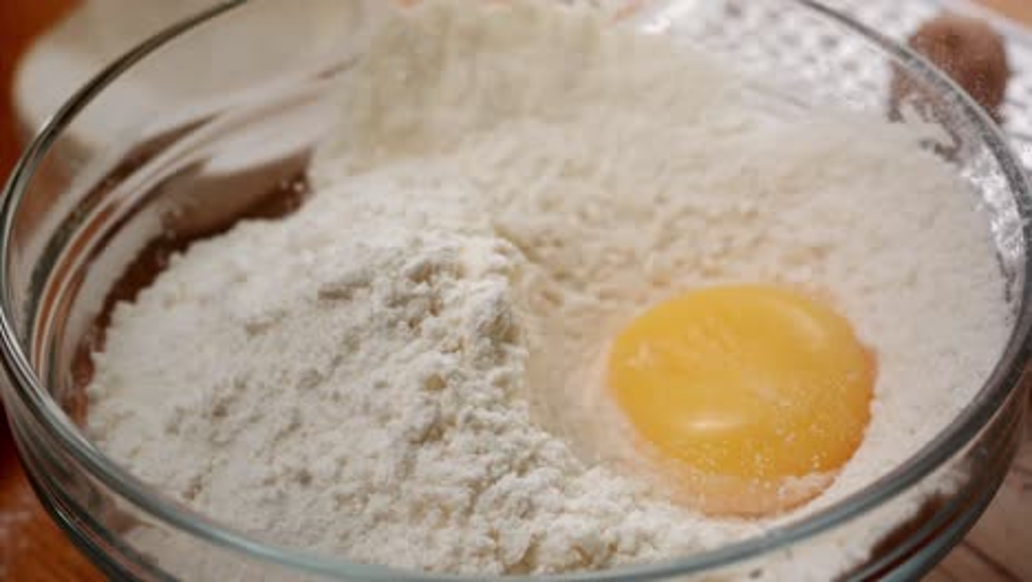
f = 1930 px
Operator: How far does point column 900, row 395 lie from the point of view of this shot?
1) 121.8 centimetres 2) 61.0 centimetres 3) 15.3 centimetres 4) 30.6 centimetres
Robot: 4
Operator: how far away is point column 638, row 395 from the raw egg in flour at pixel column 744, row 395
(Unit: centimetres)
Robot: 1.7 centimetres.
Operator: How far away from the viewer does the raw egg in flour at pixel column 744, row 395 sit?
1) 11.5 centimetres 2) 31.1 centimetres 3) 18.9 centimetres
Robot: 2
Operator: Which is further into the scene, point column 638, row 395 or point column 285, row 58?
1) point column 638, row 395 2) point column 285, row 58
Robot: 2
